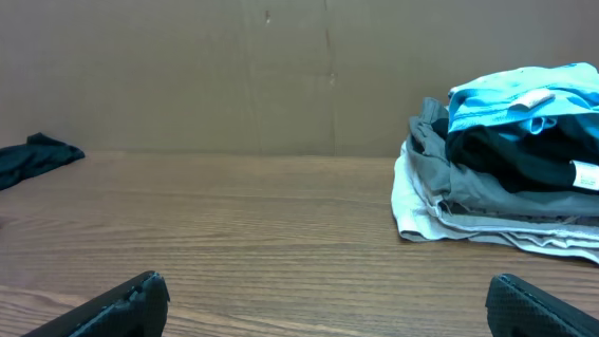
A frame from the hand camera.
Question: the depth at the little white tag at pixel (588, 171) in inches? Round it. Just the number.
Answer: 14

Question: the depth at the blue fabric at pixel (588, 109) in inches? Round it. Just the number.
Answer: 14

Question: Is it a move to the right to line the TCP up with the blue fabric at pixel (588, 109)?
Answer: yep

